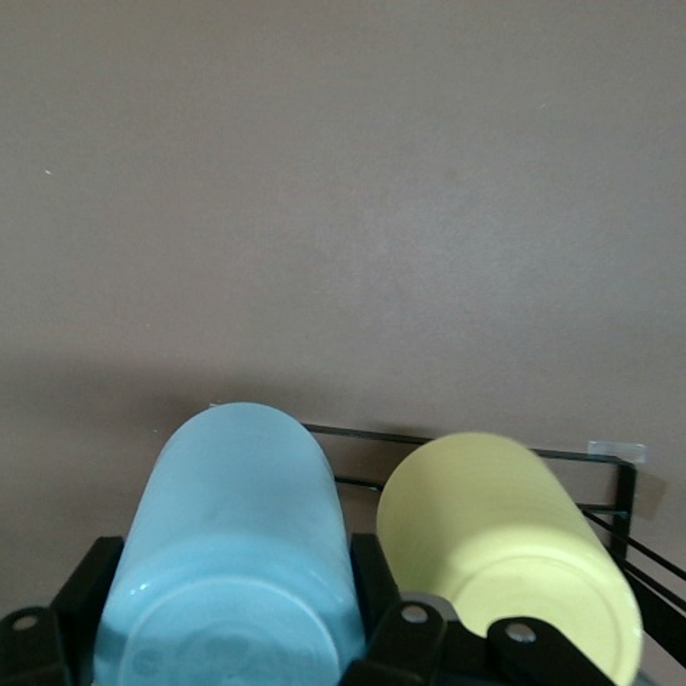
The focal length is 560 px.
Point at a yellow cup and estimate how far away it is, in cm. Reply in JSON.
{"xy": [508, 552], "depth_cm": 15.7}
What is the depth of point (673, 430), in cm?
30.2
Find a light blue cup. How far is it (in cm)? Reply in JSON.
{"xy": [230, 543], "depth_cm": 12.0}
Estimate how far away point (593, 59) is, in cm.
29.1
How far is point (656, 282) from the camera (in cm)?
29.7
